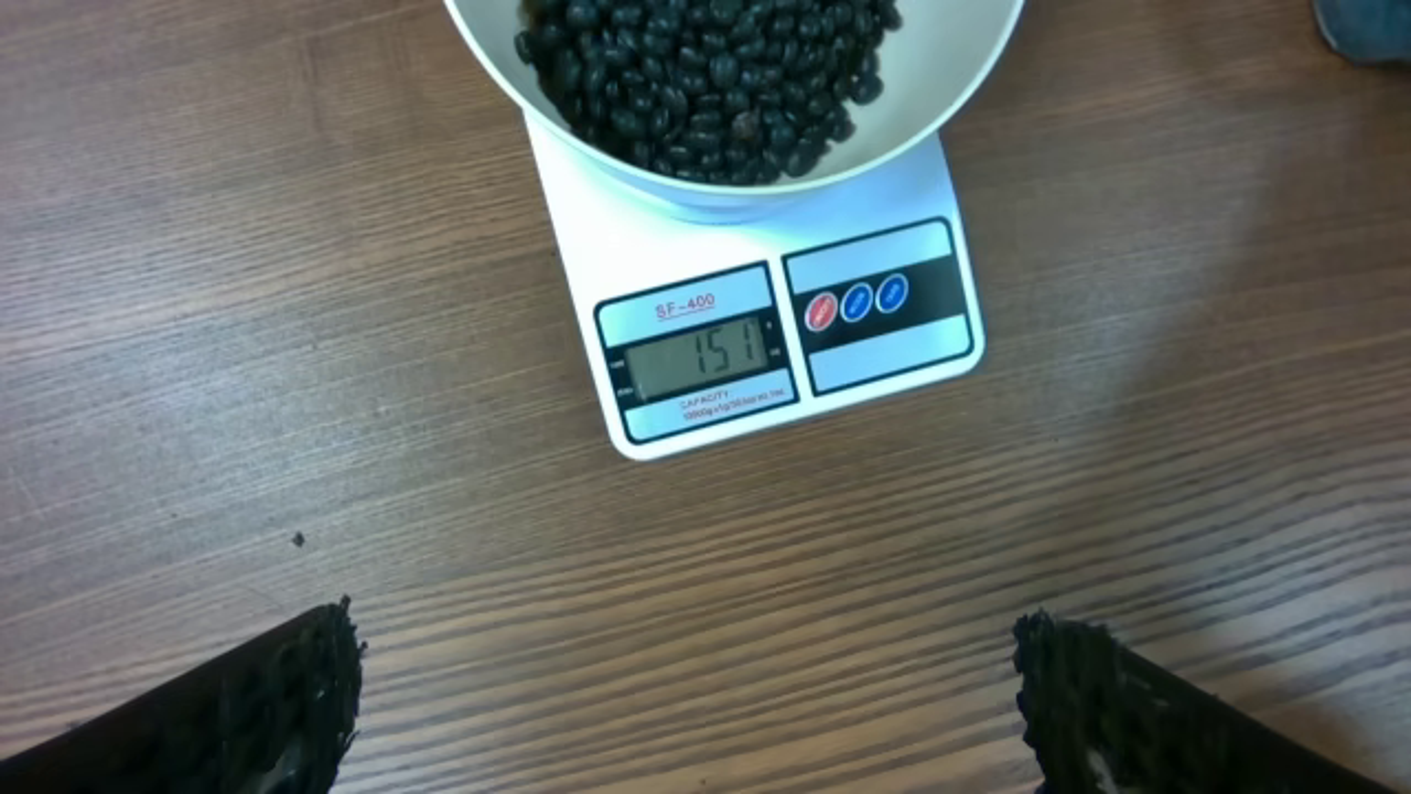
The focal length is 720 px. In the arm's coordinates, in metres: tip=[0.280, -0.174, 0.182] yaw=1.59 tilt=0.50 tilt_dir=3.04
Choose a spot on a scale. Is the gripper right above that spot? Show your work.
Scale: pixel (777, 318)
Going straight down, the gripper lands at: (674, 501)
Error right in the picture ≈ 0.037 m
Error up in the picture ≈ 0.071 m
Picture right, in the arm's axes = (cos(yaw), sin(yaw)) = (cos(1.59), sin(1.59)) = (-0.019, 1.000)
Picture up, in the arm's axes = (-sin(yaw), cos(yaw)) = (-1.000, -0.019)
Move = error right × picture right + error up × picture up = 0.037 × (-0.019, 1.000) + 0.071 × (-1.000, -0.019) = (-0.072, 0.036) m
New position = tip + move = (0.280, -0.174) + (-0.072, 0.036) = (0.208, -0.138) m
Length of the move = √((-0.072)² + 0.036²) = 0.080 m
Lined up (within 0.02 m)? 0.080 ≥ 0.02, so no
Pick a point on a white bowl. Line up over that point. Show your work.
White bowl: pixel (938, 54)
Going straight down, the gripper lands at: (674, 501)
Error right in the picture ≈ 0.079 m
Error up in the picture ≈ 0.147 m
Picture right, in the arm's axes = (cos(yaw), sin(yaw)) = (cos(1.59), sin(1.59)) = (-0.019, 1.000)
Picture up, in the arm's axes = (-sin(yaw), cos(yaw)) = (-1.000, -0.019)
Move = error right × picture right + error up × picture up = 0.079 × (-0.019, 1.000) + 0.147 × (-1.000, -0.019) = (-0.149, 0.076) m
New position = tip + move = (0.280, -0.174) + (-0.149, 0.076) = (0.131, -0.098) m
Length of the move = √((-0.149)² + 0.076²) = 0.167 m
Lined up already (within 0.02 m)? 0.167 ≥ 0.02, so no
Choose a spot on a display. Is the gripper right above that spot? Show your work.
Display: pixel (713, 353)
Going straight down, the gripper lands at: (674, 501)
Error right in the picture ≈ 0.014 m
Error up in the picture ≈ 0.058 m
Picture right, in the arm's axes = (cos(yaw), sin(yaw)) = (cos(1.59), sin(1.59)) = (-0.019, 1.000)
Picture up, in the arm's axes = (-sin(yaw), cos(yaw)) = (-1.000, -0.019)
Move = error right × picture right + error up × picture up = 0.014 × (-0.019, 1.000) + 0.058 × (-1.000, -0.019) = (-0.058, 0.013) m
New position = tip + move = (0.280, -0.174) + (-0.058, 0.013) = (0.222, -0.161) m
Length of the move = √((-0.058)² + 0.013²) = 0.059 m
Lined up (within 0.02 m)? 0.059 ≥ 0.02, so no
